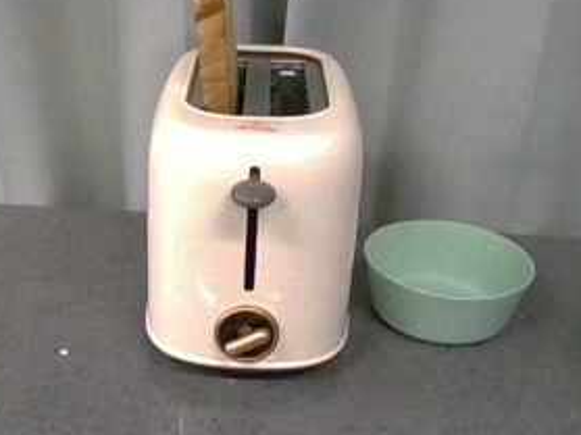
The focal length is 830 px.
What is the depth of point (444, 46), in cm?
67.0
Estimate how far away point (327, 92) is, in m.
0.54
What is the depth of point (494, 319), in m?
0.57
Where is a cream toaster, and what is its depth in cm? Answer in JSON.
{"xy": [253, 188], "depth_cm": 44.8}
